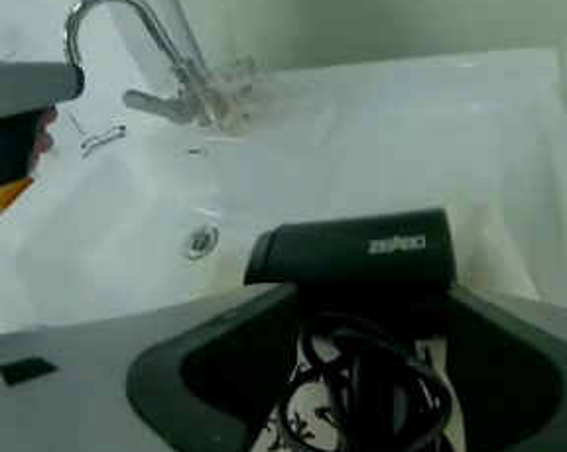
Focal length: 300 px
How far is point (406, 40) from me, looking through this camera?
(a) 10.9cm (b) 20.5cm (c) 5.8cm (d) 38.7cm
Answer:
(d)
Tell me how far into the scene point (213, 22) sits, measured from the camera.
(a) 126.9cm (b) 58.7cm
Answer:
(b)
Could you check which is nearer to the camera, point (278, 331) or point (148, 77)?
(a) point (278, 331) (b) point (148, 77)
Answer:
(a)
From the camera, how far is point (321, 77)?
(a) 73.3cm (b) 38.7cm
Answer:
(b)
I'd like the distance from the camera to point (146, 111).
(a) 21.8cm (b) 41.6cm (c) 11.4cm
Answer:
(b)
